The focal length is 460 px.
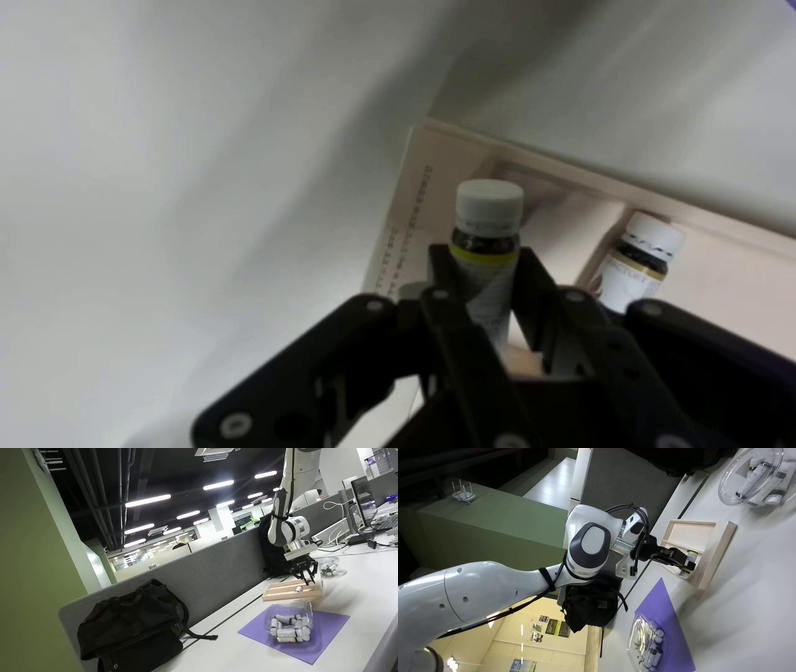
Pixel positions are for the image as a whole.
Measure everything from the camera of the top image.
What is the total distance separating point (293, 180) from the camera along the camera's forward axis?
0.694 ft

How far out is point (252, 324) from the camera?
22.7cm

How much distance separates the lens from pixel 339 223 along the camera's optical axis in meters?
0.215

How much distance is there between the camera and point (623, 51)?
0.637 feet

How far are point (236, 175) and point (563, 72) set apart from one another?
153 millimetres

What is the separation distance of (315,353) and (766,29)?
0.222 metres

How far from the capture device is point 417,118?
0.667 feet

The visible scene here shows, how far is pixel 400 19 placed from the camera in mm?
195

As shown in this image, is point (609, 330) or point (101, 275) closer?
point (609, 330)

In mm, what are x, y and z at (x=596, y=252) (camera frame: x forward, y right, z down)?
(207, 89, 12)

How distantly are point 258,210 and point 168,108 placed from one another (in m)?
0.060

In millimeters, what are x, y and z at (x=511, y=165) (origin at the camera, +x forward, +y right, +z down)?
(204, 50, -27)

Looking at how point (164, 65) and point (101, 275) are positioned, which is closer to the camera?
point (164, 65)

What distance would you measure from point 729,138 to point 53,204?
12.22 inches

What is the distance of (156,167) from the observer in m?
0.212

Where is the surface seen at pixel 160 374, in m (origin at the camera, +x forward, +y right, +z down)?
(0.235, -0.124, 0.077)

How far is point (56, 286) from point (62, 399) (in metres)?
0.063

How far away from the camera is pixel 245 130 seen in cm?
20.7

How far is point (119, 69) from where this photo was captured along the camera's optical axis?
0.204m

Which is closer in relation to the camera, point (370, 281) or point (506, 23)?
point (506, 23)

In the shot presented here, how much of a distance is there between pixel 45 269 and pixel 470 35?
23.1 cm

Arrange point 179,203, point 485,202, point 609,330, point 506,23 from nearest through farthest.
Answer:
1. point 609,330
2. point 485,202
3. point 506,23
4. point 179,203

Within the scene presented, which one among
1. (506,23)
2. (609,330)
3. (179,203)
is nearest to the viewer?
(609,330)
